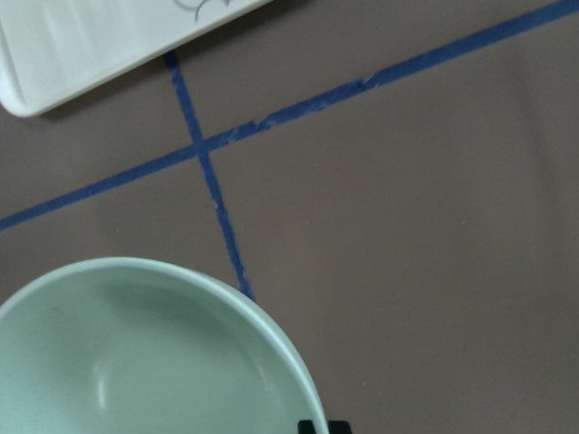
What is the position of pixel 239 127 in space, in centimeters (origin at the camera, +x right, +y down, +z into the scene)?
(-3.7, -6.6, 31.7)

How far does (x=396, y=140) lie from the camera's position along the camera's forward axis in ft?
0.93

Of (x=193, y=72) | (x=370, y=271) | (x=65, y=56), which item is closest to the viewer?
(x=370, y=271)

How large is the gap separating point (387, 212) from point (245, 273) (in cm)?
11.7

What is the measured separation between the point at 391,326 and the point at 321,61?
18.8 cm

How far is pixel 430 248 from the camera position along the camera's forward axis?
28.5 cm

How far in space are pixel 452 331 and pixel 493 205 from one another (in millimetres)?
87

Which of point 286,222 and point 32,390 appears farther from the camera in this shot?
point 286,222

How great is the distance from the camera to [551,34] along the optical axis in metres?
0.25

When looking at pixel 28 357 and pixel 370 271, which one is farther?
pixel 370 271

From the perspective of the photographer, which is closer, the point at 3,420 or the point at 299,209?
the point at 3,420

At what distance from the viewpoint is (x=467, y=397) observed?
0.29 metres

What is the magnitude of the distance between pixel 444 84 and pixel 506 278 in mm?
128

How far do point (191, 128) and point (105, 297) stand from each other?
0.576 feet

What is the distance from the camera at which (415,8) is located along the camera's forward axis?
270mm

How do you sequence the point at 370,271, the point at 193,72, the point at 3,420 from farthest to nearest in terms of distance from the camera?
1. the point at 193,72
2. the point at 370,271
3. the point at 3,420

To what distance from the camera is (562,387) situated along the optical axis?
0.27 meters

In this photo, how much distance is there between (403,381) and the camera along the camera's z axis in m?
0.30

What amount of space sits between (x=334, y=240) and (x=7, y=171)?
312 millimetres

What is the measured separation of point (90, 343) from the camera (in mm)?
192

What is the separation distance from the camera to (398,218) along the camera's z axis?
289mm

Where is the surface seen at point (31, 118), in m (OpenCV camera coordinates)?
(-0.229, -0.088, 0.380)

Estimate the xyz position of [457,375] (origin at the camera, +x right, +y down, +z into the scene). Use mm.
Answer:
(112, 106, 289)
